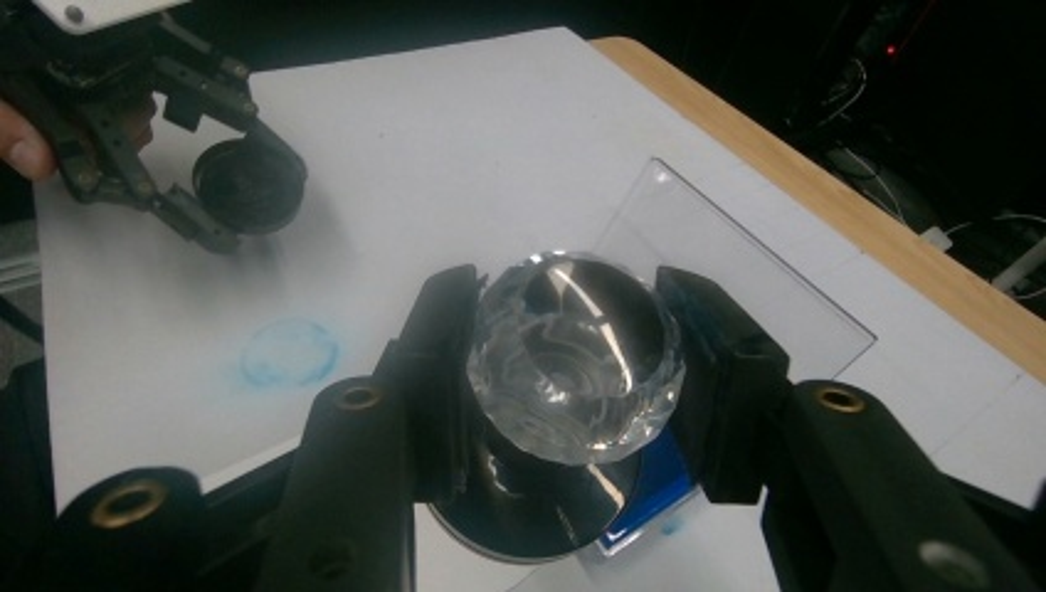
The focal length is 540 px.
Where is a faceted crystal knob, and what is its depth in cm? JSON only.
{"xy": [576, 356], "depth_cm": 8.8}
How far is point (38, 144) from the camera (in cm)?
24.8
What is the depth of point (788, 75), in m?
1.441
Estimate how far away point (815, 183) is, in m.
0.483
